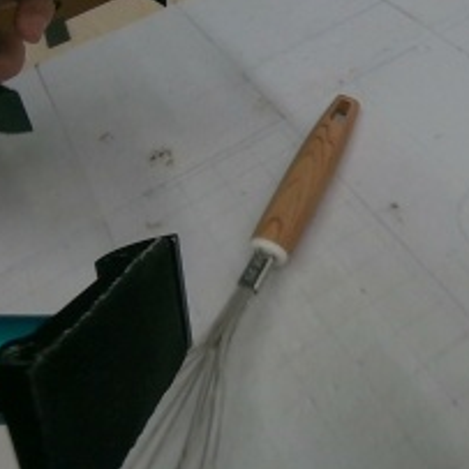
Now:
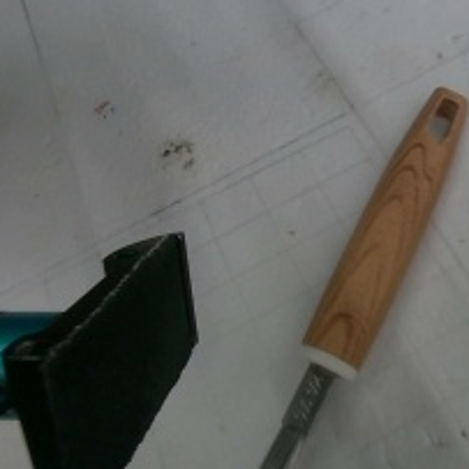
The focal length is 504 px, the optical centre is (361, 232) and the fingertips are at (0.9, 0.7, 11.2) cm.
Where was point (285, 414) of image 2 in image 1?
[238, 280]
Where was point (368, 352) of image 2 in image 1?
[296, 247]
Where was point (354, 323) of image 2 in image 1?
[283, 223]
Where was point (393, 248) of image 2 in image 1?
[308, 181]
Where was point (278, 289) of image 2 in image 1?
[234, 226]
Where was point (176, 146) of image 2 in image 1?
[160, 153]
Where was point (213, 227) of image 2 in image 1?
[188, 197]
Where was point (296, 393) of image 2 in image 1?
[246, 268]
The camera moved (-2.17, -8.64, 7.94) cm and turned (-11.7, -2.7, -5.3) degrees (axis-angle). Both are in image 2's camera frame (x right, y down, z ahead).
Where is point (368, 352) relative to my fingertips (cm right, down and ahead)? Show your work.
In image 1: (296, 247)
Lens distortion: small
Without the rotation = (296, 247) rotated by (11.7, 2.7, 5.3) degrees = (323, 138)
Disparity in y = 138 − 352 = -214 px
Pixels from centre = 138 − 232 = -94 px
Depth = (focal length × move down − pixels from centre × move ahead) ÷ disparity = (504 × (-8.64) − (-94) × 7.94) ÷ (-214) = (-4354.56 − (-746.36)) ÷ (-214) = -3608.2 ÷ (-214) = 16.9 cm
Right of the camera = (x − centre x) × depth ÷ focal length = (368 − 361) × 16.9 ÷ 504 = 0.2 cm
Down from the camera = (y − centre y) × depth ÷ focal length = (352 − 232) × 16.9 ÷ 504 = 4.0 cm
From the fingertips = (right, down, depth) − fingertips = (0.2, 4.0, 16.9) − (0.9, 0.7, 11.2) = (-0.7, 3.3, 5.7) cm
Between the fingers? no
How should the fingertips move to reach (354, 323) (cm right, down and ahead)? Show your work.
In image 1: (283, 223)
Lens distortion: small
Without the rotation = (283, 223) rotated by (11.7, 2.7, 5.3) degrees = (312, 112)
Disparity in y = 112 − 323 = -211 px
Pixels from centre = 112 − 232 = -120 px
Depth = (focal length × move down − pixels from centre × move ahead) ÷ disparity = (504 × (-8.64) − (-120) × 7.94) ÷ (-211) = (-4354.56 − (-952.8)) ÷ (-211) = -3401.76 ÷ (-211) = 16.1 cm
Right of the camera = (x − centre x) × depth ÷ focal length = (354 − 361) × 16.1 ÷ 504 = -0.2 cm
Down from the camera = (y − centre y) × depth ÷ focal length = (323 − 232) × 16.1 ÷ 504 = 2.9 cm
From the fingertips = (right, down, depth) − fingertips = (-0.2, 2.9, 16.1) − (0.9, 0.7, 11.2) = (-1.1, 2.2, 4.9) cm
Between the fingers? no
